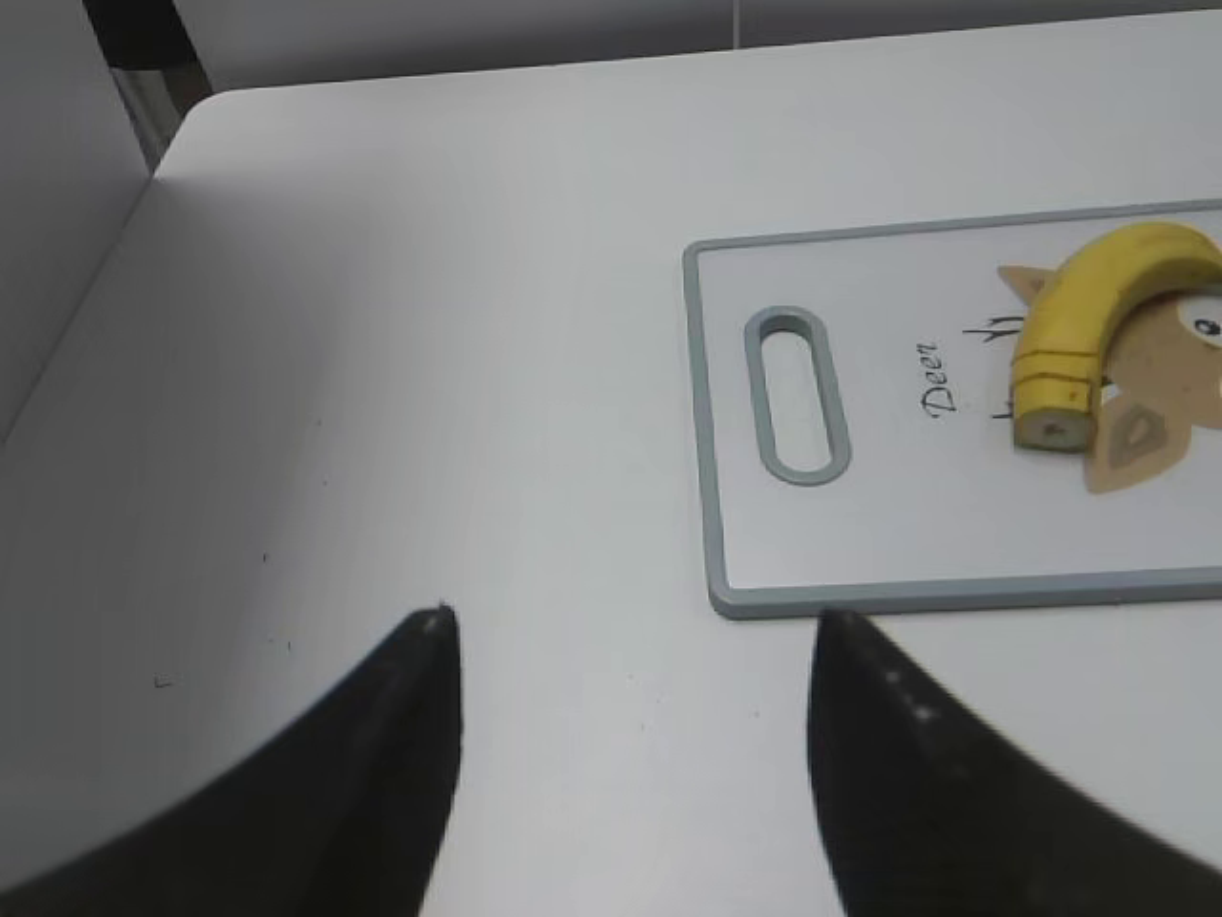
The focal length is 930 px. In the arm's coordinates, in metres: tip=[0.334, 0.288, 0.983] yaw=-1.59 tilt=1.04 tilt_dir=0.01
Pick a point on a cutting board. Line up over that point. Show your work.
Cutting board: at (919, 511)
Spot straight below the gripper: below the picture
Gap right in the picture ≈ 0.115 m
Gap up in the picture ≈ 0.173 m
Picture right, in the arm's axes = (cos(yaw), sin(yaw)) = (cos(-1.59), sin(-1.59)) = (-0.019, -1.000)
Picture up, in the arm's axes = (-sin(yaw), cos(yaw)) = (1.000, -0.019)
Move = gap right × picture right + gap up × picture up = 0.115 × (-0.019, -1.000) + 0.173 × (1.000, -0.019) = (0.171, -0.118) m
Target = tip + move = (0.334, 0.288) + (0.171, -0.118) = (0.505, 0.170) m
Length of the move = √(0.171² + (-0.118)²) = 0.208 m
Already lined up (within 0.02 m)? 0.208 ≥ 0.02, so no
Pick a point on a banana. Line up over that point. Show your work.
Banana: at (1138, 262)
Spot straight below the gripper: below the picture
Gap right in the picture ≈ 0.225 m
Gap up in the picture ≈ 0.282 m
Picture right, in the arm's axes = (cos(yaw), sin(yaw)) = (cos(-1.59), sin(-1.59)) = (-0.019, -1.000)
Picture up, in the arm's axes = (-sin(yaw), cos(yaw)) = (1.000, -0.019)
Move = gap right × picture right + gap up × picture up = 0.225 × (-0.019, -1.000) + 0.282 × (1.000, -0.019) = (0.278, -0.230) m
Target = tip + move = (0.334, 0.288) + (0.278, -0.230) = (0.612, 0.058) m
Length of the move = √(0.278² + (-0.230)²) = 0.361 m
Already lined up (within 0.02 m)? 0.361 ≥ 0.02, so no
